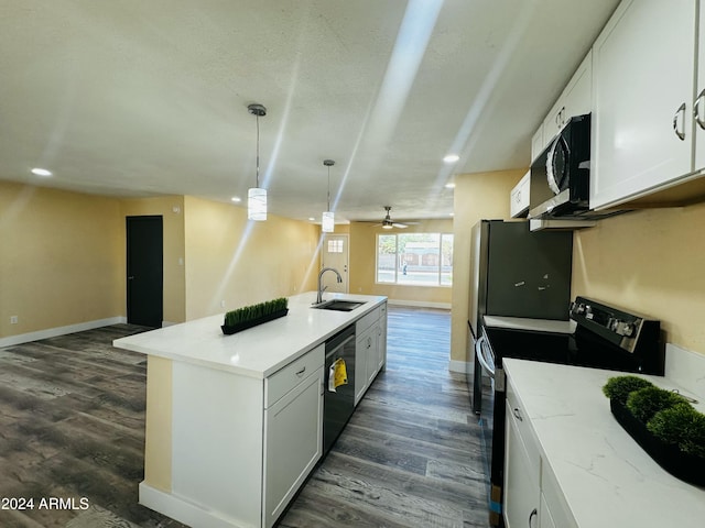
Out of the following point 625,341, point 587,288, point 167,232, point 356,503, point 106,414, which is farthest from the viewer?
point 167,232

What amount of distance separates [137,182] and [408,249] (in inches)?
245

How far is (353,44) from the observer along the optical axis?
1.37 metres

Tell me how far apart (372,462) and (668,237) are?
2117mm

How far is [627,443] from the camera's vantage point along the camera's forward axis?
0.87 meters

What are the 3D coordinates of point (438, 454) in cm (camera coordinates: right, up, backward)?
(64, -141, -212)

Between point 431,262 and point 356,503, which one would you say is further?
point 431,262

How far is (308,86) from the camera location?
5.64 ft

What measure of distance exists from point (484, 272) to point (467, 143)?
1.15 m

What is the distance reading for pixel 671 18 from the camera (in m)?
0.84

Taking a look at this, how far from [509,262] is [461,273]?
1.01 m

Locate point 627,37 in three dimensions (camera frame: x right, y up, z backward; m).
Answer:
(1.00, 0.82, -1.05)

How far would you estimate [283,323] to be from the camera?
215 cm

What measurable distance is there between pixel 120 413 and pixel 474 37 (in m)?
3.71

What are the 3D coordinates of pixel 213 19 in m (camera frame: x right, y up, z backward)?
(-0.59, 1.04, -1.23)

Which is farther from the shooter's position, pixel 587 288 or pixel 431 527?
pixel 587 288

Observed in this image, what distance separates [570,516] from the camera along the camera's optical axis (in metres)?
0.66

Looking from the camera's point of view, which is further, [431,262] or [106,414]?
[431,262]

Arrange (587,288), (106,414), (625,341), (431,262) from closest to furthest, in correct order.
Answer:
(625,341), (587,288), (106,414), (431,262)

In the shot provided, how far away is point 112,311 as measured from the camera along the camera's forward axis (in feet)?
18.2

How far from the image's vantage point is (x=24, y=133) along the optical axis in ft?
7.98

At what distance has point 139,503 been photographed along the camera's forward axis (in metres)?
1.67

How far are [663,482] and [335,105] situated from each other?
220cm
